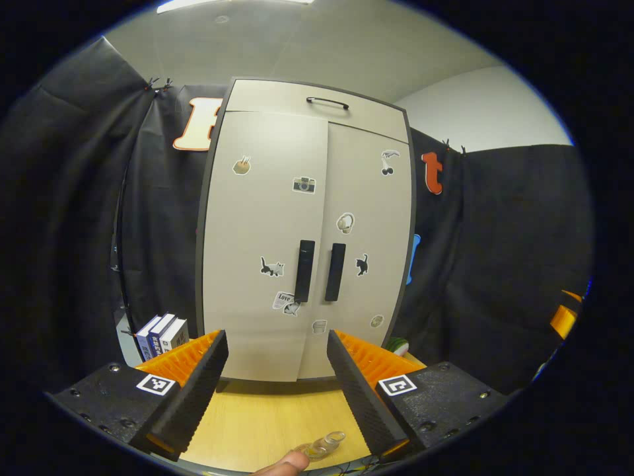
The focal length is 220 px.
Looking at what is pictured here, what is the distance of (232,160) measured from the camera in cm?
38.1

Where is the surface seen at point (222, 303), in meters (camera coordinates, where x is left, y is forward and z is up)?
(0.194, 0.391, -0.158)

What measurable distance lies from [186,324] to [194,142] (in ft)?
2.47

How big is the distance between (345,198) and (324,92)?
1.181 ft

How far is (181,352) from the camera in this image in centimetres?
8.7

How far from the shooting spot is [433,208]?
898 mm

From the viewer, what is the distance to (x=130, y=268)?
0.56 m

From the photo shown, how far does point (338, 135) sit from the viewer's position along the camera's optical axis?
0.44 metres

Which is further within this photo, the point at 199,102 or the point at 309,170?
the point at 199,102

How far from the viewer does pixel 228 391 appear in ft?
1.50

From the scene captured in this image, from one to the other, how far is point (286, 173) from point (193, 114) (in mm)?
626

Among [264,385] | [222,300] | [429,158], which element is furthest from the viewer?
[429,158]

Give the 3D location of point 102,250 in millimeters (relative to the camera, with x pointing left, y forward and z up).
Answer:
(740, 451, -49)

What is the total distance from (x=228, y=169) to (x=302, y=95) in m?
0.32

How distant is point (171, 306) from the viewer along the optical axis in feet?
2.13

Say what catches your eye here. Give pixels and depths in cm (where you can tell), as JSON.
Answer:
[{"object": "tabletop", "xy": [267, 423]}, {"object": "bottle", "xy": [325, 444]}, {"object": "cabinet", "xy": [307, 238], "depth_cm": 42.0}]

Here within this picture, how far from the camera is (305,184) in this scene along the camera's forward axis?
1.366 feet

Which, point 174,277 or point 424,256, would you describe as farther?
point 424,256
